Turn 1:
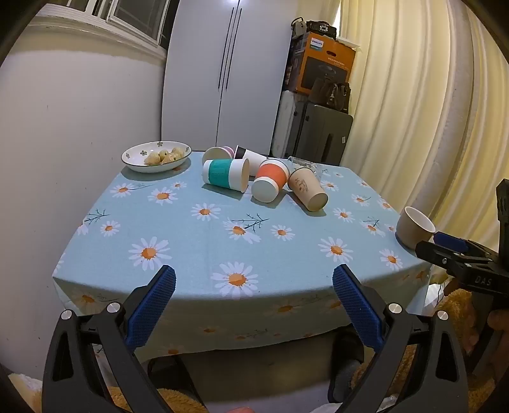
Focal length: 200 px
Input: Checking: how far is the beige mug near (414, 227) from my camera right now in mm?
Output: ~324 mm
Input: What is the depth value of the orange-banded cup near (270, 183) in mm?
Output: ~383 mm
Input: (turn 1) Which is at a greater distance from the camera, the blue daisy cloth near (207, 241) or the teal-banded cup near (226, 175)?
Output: the teal-banded cup
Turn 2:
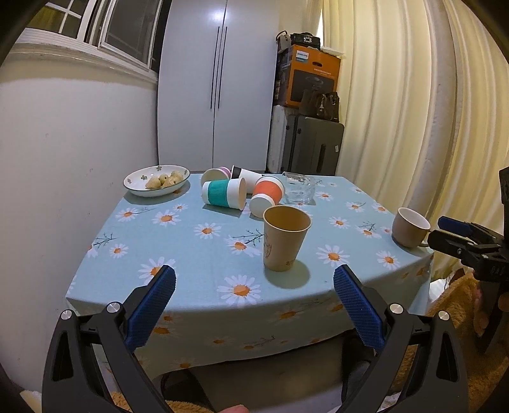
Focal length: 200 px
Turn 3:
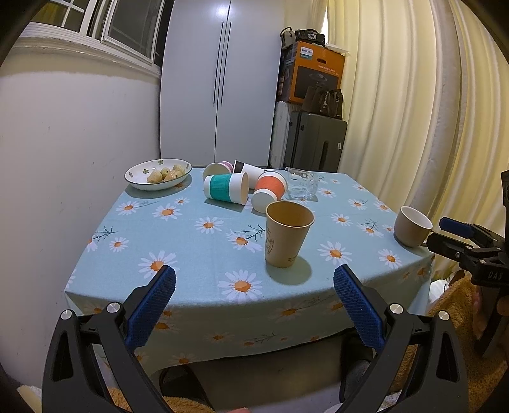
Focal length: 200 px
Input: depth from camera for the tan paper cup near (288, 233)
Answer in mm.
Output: ~258 mm
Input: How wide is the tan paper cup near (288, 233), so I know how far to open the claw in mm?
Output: ~57 mm
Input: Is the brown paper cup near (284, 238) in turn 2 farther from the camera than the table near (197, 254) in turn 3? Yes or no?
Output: no
